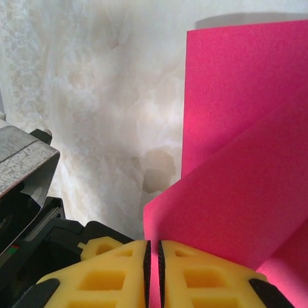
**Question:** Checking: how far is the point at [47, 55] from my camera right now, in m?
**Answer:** 0.245 m

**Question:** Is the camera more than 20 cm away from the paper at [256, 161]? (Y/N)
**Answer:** N

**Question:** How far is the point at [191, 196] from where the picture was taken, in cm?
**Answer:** 8.4 cm

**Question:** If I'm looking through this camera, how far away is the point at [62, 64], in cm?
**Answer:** 21.7 cm

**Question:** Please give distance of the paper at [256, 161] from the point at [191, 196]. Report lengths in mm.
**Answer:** 23 mm

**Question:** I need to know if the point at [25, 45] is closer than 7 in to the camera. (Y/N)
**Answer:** N

